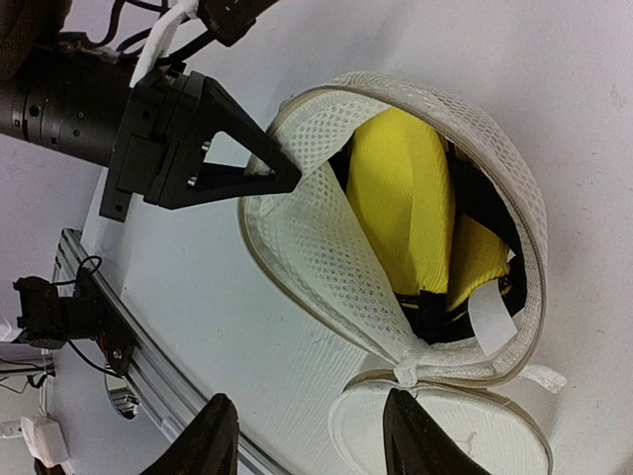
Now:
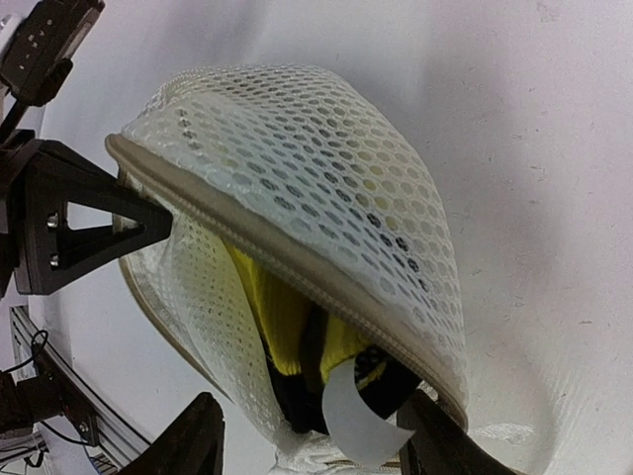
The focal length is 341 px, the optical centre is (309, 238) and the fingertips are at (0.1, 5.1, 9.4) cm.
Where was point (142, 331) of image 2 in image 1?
[217, 271]
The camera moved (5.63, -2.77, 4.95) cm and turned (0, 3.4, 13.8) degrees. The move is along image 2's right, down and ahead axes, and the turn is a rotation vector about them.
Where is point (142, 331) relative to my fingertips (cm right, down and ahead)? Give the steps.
Match in image 1: (217, 271)
Lens distortion: too large to triangulate
Depth by eye ≈ 28.5 cm
Right of the camera ≈ -15.6 cm
Down from the camera ≈ 8.7 cm
From the fingertips = (right, down, depth) − fingertips = (-15.6, 8.7, 28.5) − (0.1, 5.1, 9.4) = (-15.7, 3.6, 19.1) cm
If I closed now, would that point be between the fingertips? no
